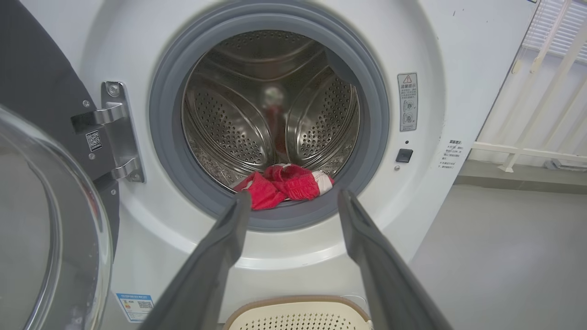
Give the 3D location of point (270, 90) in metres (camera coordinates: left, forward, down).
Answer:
(0.057, 0.599, -0.185)

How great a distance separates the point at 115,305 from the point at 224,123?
0.465 m

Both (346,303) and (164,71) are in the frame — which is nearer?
(164,71)

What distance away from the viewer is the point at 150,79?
25.9 cm

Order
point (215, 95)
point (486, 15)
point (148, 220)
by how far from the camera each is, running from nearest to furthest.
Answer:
point (486, 15) → point (148, 220) → point (215, 95)

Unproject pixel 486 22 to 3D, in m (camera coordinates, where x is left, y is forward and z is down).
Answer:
(-0.226, 0.246, -0.160)

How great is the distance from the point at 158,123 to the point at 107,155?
0.219ft

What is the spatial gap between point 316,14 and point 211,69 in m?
0.390

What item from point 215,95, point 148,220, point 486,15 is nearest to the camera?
point 486,15

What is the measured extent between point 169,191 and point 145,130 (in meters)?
0.097

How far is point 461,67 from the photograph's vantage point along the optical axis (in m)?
0.266

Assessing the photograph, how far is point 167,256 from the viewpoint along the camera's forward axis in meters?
0.367

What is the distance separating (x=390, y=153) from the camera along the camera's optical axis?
335 mm

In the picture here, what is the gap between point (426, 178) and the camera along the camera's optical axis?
1.118ft

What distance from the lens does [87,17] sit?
0.687 feet

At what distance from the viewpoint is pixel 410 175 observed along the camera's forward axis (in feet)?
1.162

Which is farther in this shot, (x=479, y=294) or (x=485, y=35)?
(x=479, y=294)

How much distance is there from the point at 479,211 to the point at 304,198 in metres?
1.078

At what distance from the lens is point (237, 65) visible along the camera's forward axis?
0.554m

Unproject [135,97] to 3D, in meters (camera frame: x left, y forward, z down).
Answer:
(0.190, 0.265, -0.075)

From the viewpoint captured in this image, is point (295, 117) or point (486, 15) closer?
point (486, 15)

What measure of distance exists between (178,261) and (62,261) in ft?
0.630

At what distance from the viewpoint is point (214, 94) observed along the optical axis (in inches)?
22.75
